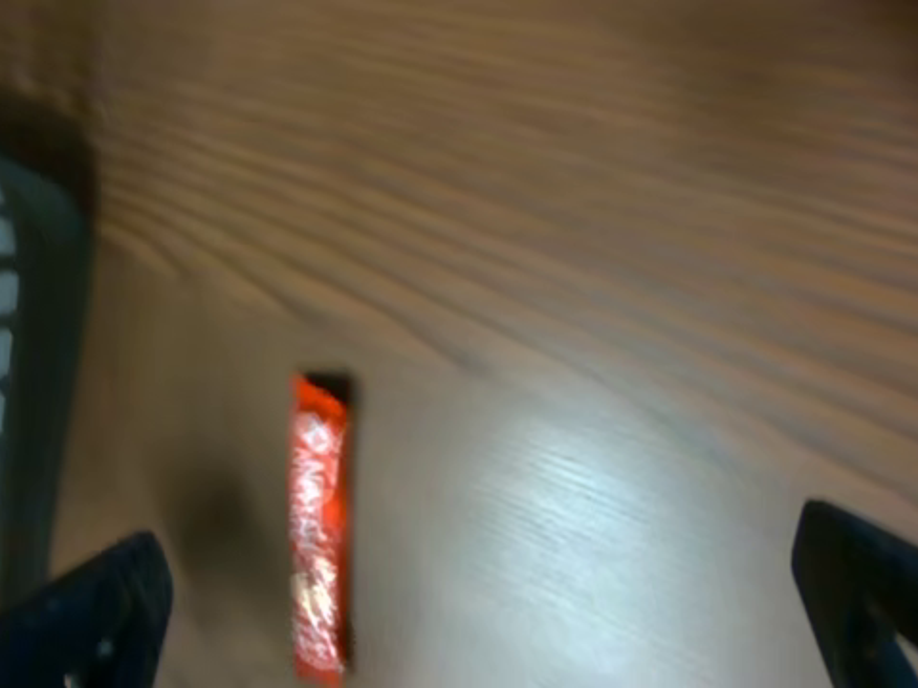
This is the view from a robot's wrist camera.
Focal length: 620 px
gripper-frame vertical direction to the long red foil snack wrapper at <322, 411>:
down
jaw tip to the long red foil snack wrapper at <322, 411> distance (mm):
189
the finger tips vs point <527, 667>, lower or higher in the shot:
higher
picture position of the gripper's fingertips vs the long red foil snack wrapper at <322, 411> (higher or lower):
lower
